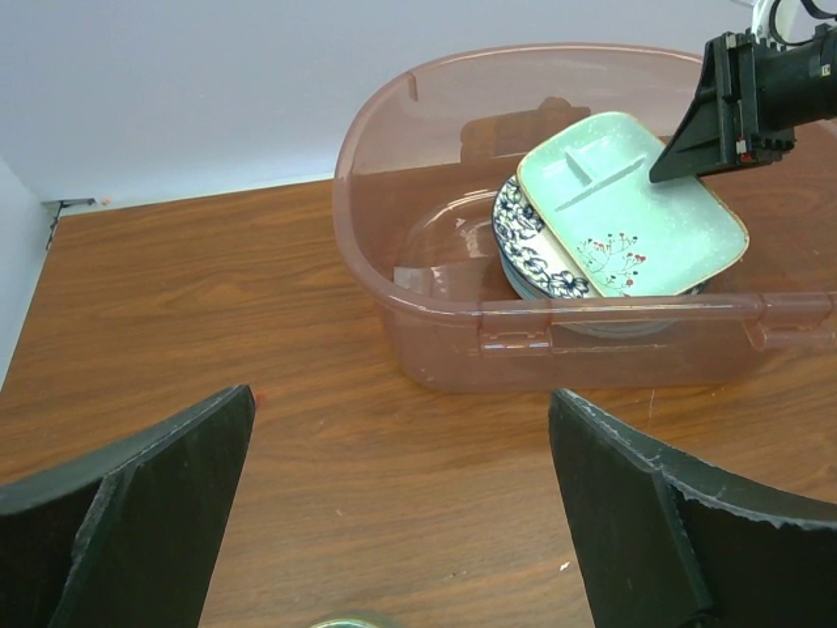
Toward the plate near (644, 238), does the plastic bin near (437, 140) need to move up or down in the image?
Down
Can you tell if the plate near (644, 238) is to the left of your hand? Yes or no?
No
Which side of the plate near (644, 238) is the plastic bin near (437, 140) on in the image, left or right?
Left
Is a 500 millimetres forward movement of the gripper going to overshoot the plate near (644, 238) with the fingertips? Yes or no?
Yes
